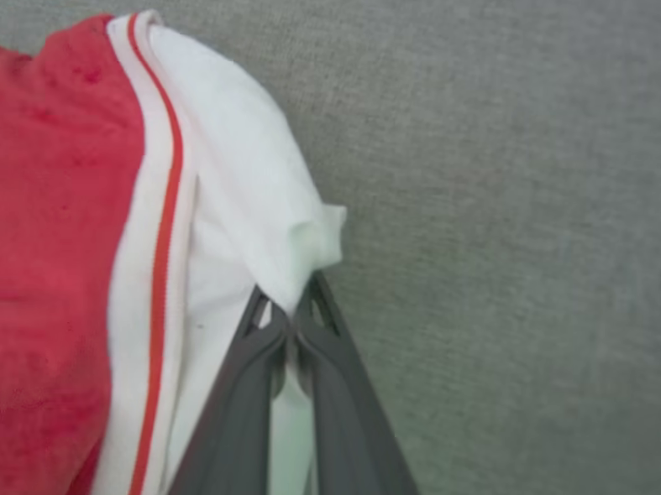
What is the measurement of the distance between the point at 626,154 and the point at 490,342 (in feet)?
0.230

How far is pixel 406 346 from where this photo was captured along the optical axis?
12.3 cm

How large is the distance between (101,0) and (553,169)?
160 millimetres

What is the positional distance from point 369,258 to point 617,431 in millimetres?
86

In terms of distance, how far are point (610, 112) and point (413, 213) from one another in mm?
68

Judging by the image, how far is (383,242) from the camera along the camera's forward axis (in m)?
0.125

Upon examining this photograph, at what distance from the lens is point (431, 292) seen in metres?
0.124

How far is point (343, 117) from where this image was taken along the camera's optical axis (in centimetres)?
13.0

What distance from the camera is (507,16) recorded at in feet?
0.445

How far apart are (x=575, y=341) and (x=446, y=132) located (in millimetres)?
72

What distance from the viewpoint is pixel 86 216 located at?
4.71 inches

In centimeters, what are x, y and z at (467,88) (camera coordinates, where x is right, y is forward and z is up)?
(4.2, 13.2, 4.9)

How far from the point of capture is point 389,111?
0.130 metres

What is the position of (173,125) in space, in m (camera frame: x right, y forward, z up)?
(-0.047, 0.118, 0.037)

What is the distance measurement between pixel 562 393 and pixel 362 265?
6.8cm

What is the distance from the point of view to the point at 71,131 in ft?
0.407

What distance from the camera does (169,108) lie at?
119mm

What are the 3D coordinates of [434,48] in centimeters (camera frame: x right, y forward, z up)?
(3.3, 13.3, 6.3)
